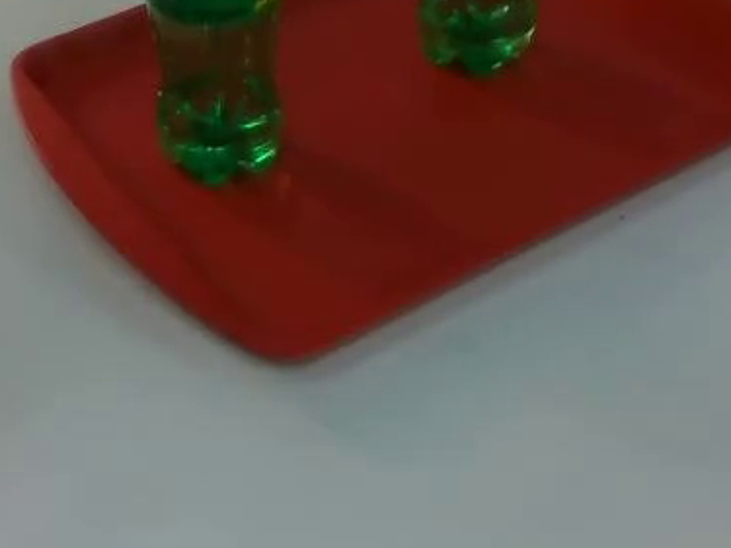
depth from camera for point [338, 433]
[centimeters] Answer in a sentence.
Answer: Point [338, 433] lies at roughly 47 centimeters from the camera.
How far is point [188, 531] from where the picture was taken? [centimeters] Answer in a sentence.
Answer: Looking through the camera, point [188, 531] is about 44 centimeters away.
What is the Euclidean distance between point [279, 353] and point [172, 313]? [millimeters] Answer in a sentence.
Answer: Measured in 3D, the distance from point [279, 353] to point [172, 313] is 58 millimeters.
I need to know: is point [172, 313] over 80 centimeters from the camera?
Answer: no
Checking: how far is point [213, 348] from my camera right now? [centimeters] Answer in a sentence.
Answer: The distance from the camera to point [213, 348] is 50 centimeters.
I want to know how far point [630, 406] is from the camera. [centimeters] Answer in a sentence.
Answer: From the lens, point [630, 406] is about 49 centimeters away.
